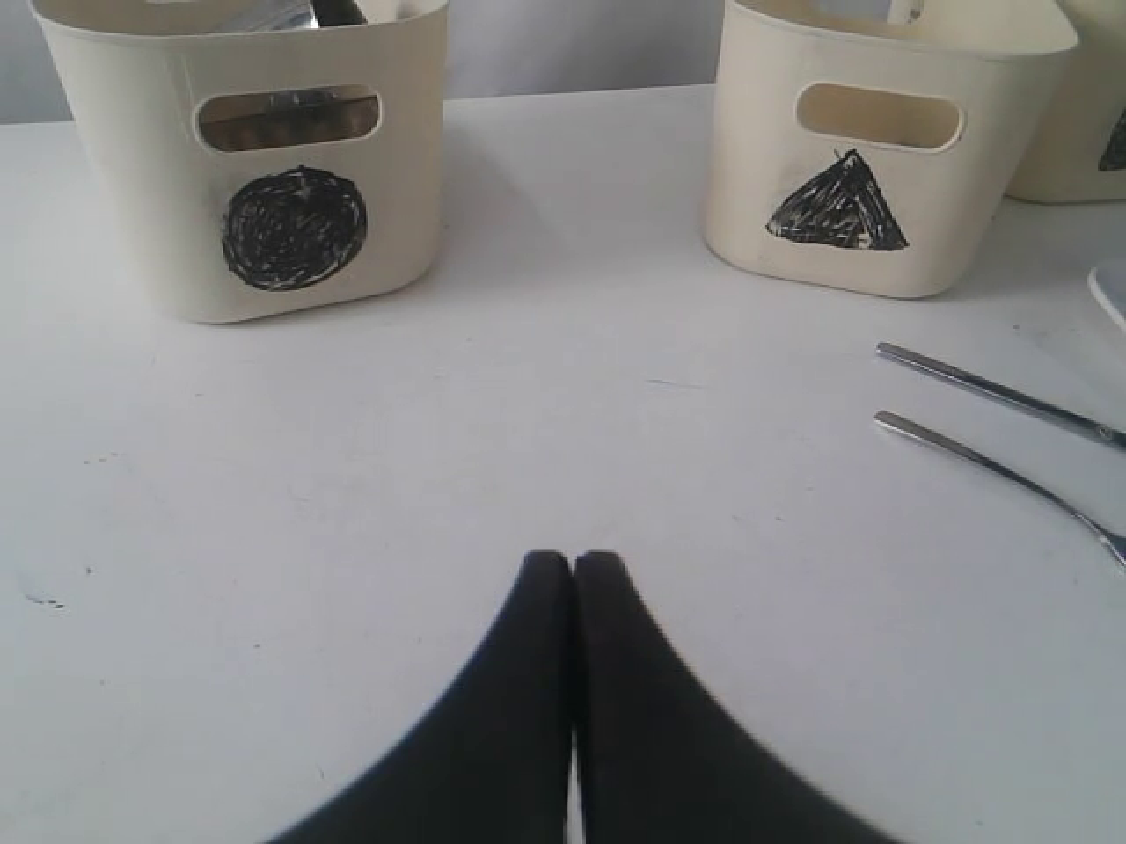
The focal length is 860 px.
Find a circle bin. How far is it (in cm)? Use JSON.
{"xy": [268, 162], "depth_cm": 37.6}
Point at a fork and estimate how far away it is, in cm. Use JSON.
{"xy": [1112, 540], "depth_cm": 35.2}
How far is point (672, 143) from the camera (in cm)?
66.9
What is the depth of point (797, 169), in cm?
44.4
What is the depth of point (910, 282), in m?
0.49
